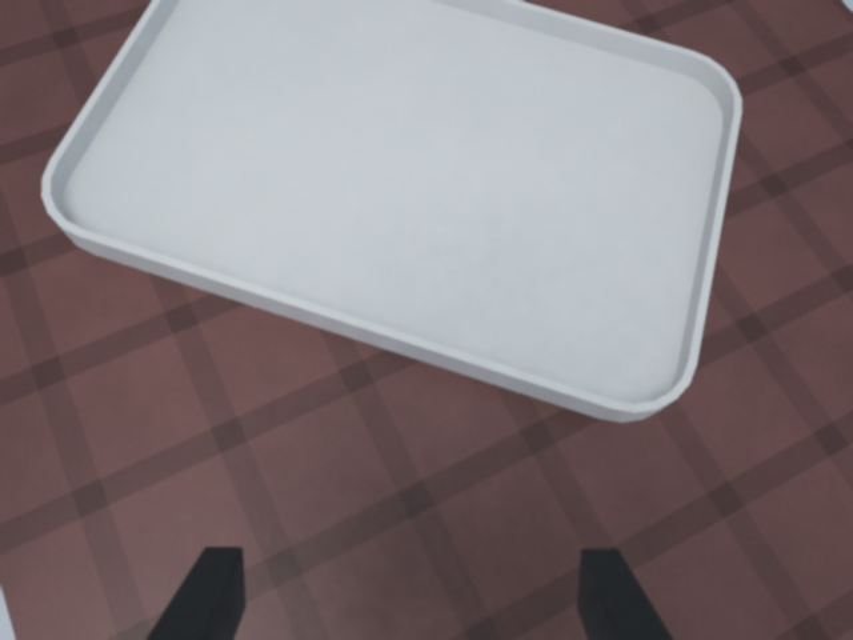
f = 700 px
**how should the end effector move to reach the tray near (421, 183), relative to itself
Use centimetres. Tell me briefly.**
Looks like 0.3 cm right, 5.1 cm up and 17.3 cm forward.

**how far till the fingertips are even with pixel (225, 212)
Use centimetres. Tell me briefly.**
Still 16.2 cm.

**Hey, is pixel (568, 588) within 31 cm of your fingertips right now?**
yep

**Verify: TCP axis passes within 2.2 cm of pixel (523, 375).**
nope

